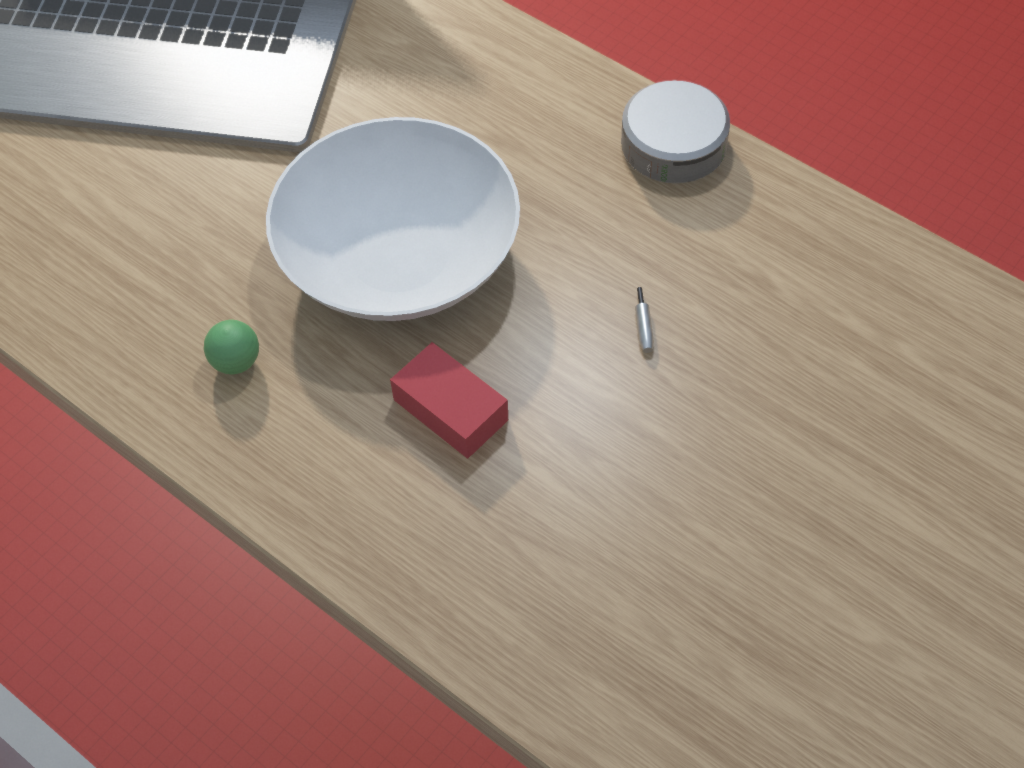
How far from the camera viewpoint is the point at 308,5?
1.274 metres

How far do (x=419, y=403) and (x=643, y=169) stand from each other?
282 millimetres

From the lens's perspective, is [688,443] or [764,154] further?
[764,154]

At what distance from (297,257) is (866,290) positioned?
0.429 meters

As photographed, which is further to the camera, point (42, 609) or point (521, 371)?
point (42, 609)

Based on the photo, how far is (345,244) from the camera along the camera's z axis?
3.744ft

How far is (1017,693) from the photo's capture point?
93.8cm

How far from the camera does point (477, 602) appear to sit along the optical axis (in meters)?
0.981

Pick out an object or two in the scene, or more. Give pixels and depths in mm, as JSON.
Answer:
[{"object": "can", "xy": [675, 131], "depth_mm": 1155}, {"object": "bowl", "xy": [393, 218], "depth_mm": 1154}]

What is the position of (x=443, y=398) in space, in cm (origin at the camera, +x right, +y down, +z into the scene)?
(-4.8, 1.0, 103.5)

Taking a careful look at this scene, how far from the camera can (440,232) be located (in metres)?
1.146

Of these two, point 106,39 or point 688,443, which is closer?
point 688,443

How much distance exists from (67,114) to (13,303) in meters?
0.183

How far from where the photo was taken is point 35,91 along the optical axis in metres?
1.227

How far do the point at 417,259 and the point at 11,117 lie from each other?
0.375 meters

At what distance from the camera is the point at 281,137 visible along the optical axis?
119.3cm

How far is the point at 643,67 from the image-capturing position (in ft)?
7.840

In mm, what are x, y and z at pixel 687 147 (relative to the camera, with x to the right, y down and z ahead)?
(136, -184, 1145)
